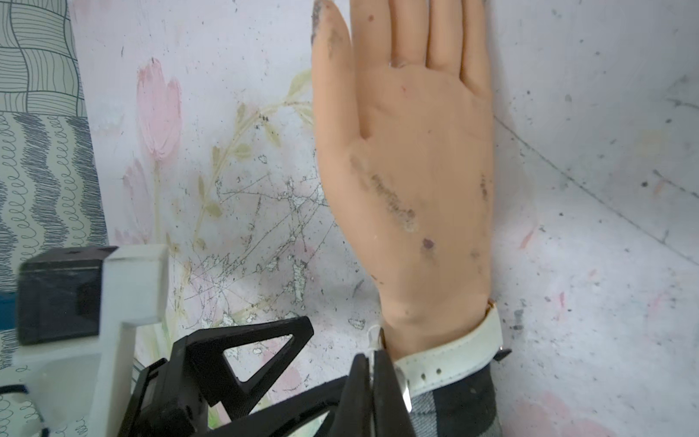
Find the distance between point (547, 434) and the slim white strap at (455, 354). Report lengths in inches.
Around 3.3 in.
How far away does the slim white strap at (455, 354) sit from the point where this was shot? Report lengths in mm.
The camera is 123 mm from the slim white strap at (455, 354).
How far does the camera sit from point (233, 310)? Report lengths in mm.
The camera is 320 mm from point (233, 310).
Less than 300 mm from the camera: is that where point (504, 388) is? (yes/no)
Yes
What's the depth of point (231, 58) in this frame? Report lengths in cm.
Estimated at 25.2 cm.
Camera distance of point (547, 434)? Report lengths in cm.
Depth: 15.2 cm.
